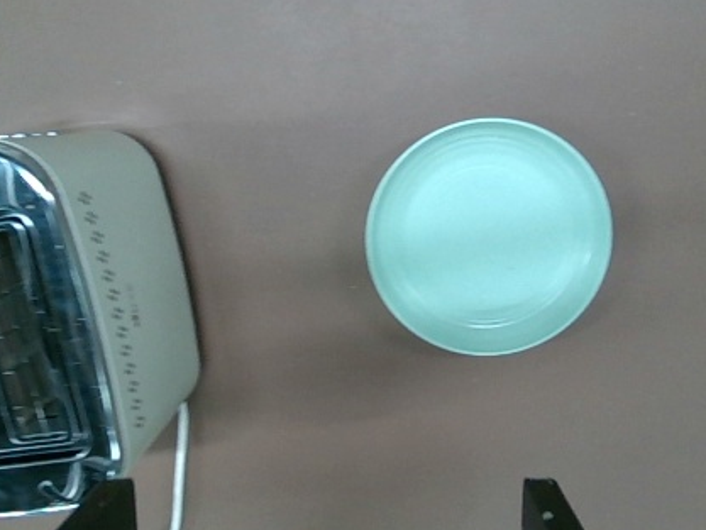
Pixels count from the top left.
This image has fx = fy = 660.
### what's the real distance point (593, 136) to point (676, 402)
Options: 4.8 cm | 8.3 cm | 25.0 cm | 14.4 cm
25.0 cm

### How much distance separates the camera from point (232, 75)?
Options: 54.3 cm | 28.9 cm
54.3 cm

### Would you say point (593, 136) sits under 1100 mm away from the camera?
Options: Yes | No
Yes

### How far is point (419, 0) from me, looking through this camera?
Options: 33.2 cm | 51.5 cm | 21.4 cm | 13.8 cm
51.5 cm

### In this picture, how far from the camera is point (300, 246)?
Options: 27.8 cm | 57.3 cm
57.3 cm

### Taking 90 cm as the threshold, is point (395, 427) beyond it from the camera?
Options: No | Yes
No

